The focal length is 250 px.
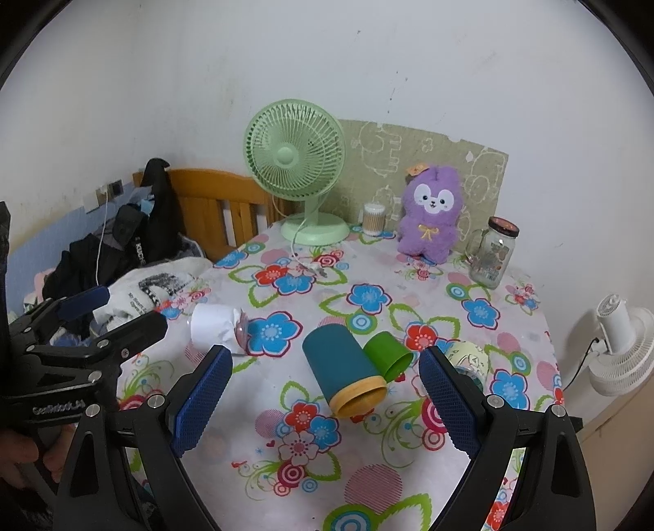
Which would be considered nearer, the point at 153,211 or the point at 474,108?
the point at 474,108

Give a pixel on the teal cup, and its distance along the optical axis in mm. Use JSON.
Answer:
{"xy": [346, 372], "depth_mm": 253}

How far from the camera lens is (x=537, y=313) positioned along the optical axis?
402 millimetres

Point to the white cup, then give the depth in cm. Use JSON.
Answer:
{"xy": [215, 327], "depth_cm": 29.2}

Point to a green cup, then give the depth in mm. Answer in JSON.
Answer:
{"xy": [386, 353], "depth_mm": 283}

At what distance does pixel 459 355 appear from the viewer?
26.0 cm

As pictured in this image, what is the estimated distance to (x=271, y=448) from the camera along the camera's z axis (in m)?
0.226

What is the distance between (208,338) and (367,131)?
1.886 feet

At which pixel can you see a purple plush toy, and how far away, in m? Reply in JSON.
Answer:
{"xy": [431, 213], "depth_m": 0.501}

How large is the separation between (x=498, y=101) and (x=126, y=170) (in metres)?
1.626

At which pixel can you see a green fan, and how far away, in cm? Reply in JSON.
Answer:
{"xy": [296, 172], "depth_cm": 45.9}

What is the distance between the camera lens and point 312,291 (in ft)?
1.482

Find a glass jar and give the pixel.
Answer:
(495, 255)

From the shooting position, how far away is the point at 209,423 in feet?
0.788

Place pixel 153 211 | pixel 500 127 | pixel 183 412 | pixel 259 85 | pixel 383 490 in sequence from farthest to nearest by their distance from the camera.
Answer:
pixel 153 211, pixel 259 85, pixel 500 127, pixel 383 490, pixel 183 412

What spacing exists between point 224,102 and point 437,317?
872 mm

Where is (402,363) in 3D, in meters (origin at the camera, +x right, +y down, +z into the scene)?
(0.102, 0.110, 0.308)

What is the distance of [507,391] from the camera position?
27.0cm

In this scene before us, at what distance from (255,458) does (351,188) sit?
0.636 meters

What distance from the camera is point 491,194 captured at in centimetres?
49.3

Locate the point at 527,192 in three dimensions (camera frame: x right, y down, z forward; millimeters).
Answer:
(496, -214, 441)

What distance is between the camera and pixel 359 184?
0.635 metres

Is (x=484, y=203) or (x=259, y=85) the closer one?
(x=484, y=203)
